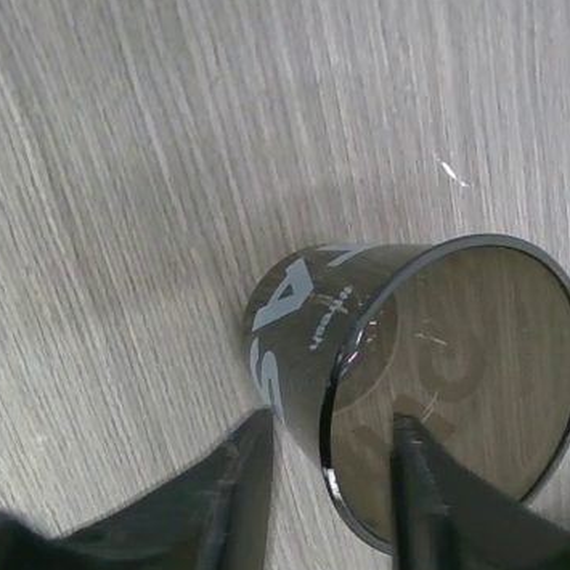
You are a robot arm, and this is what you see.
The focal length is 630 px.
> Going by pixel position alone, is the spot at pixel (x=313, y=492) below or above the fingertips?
below
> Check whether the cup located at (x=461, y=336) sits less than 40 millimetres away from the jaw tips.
no
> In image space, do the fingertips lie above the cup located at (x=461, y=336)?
no
